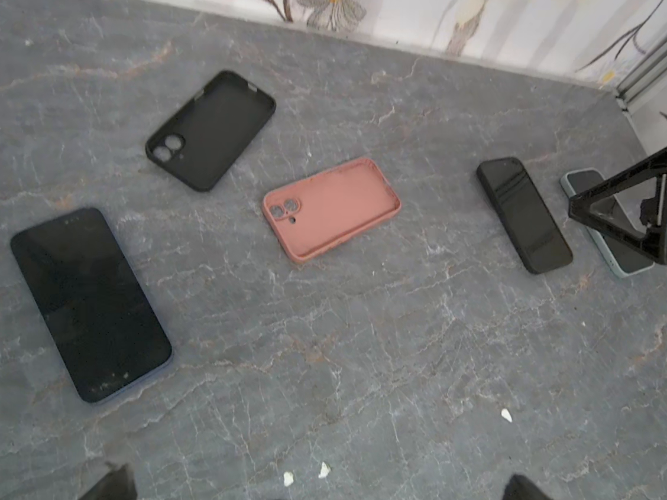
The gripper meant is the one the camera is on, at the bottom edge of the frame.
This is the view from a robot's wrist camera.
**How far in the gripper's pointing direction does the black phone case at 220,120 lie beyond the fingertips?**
The fingertips would draw even with the black phone case at 220,120 after a forward move of 38.7 cm.

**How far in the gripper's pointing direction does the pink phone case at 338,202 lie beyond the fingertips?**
The fingertips would draw even with the pink phone case at 338,202 after a forward move of 34.9 cm.

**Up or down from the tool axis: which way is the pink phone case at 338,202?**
In the gripper frame, pointing straight at the pink phone case at 338,202 requires the gripper to move down.

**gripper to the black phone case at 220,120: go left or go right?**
With respect to the fingers, the black phone case at 220,120 is located on the left.

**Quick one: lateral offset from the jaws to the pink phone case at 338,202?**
I need to move sideways to line up with the pink phone case at 338,202, and the move is 2.7 cm right.

